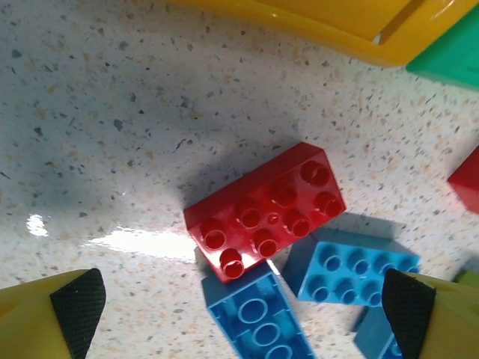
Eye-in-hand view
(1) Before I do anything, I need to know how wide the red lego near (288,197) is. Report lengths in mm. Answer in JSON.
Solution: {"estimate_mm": 35}
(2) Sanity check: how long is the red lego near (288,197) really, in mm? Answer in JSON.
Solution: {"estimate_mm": 61}
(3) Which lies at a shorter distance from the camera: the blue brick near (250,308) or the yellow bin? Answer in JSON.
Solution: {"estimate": "yellow bin"}
